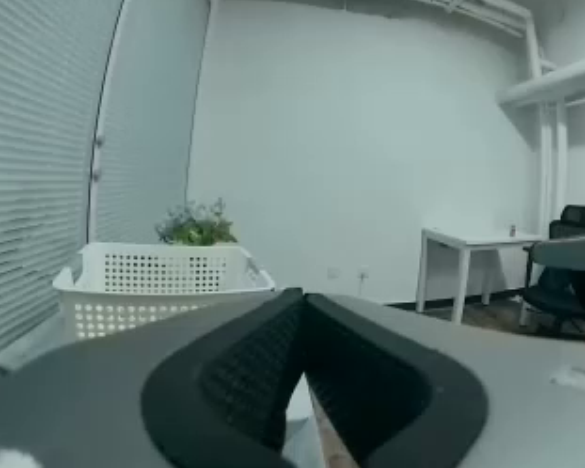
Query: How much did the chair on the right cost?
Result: I can't tell that from the photo.
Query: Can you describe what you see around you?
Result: I see an office-like room with a pale wall, window blinds on the left and pipes near the ceiling on the right. A white perforated basket sits on the left with a leafy green plant behind it, and a white table and dark chair are on the right. My dark gripper fingers are in the foreground over a grey surface.
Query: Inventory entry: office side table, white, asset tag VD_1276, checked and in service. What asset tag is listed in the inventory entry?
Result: VD_1276
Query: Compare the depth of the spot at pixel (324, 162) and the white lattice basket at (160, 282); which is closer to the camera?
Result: The white lattice basket at (160, 282)
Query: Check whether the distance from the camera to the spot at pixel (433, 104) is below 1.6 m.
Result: No
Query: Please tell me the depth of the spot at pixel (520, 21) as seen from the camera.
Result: 1.72 m
